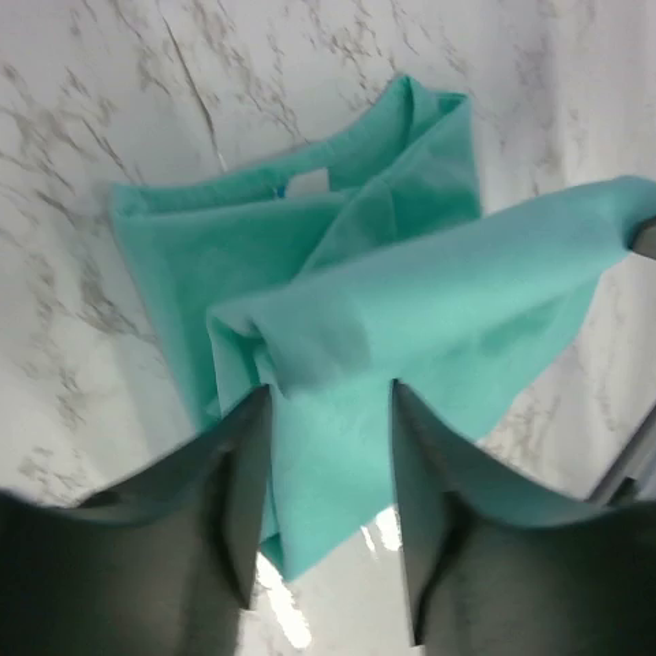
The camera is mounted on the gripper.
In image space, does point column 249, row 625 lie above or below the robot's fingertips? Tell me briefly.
In the frame, point column 249, row 625 is below the robot's fingertips.
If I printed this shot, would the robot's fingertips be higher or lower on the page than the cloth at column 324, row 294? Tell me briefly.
The robot's fingertips are lower in the shot.
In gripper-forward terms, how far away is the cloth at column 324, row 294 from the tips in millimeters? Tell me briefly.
The cloth at column 324, row 294 is 38 mm ahead.
